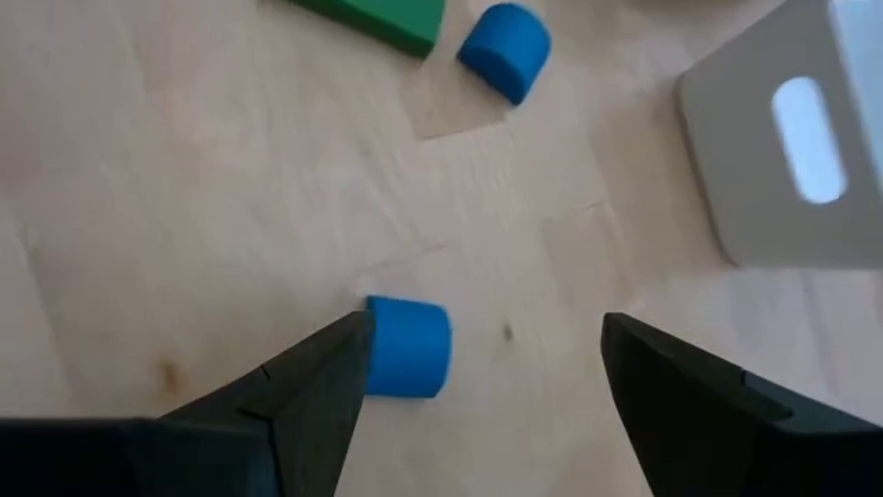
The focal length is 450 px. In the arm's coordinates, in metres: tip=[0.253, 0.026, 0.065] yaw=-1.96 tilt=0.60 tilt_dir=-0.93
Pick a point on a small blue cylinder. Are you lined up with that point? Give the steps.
Small blue cylinder: at (410, 347)
Where the gripper would land, going straight down: (421, 322)
Gap right in the image ≈ -0.005 m
Gap up in the image ≈ -0.009 m
Image right, in the arm's axes = (cos(yaw), sin(yaw)) = (cos(-1.96), sin(-1.96)) = (-0.379, -0.925)
Image up, in the arm's axes = (-sin(yaw), cos(yaw)) = (0.925, -0.379)
Move = gap right · image right + gap up · image up = -0.005 · (-0.379, -0.925) + (-0.009) · (0.925, -0.379) = (-0.006, 0.008) m
Goal = tip + move = (0.253, 0.026) + (-0.006, 0.008) = (0.247, 0.034) m
Length of the move = √((-0.006)² + 0.008²) = 0.010 m
Lined up (within 0.02 m)? 0.010 < 0.02, so yes
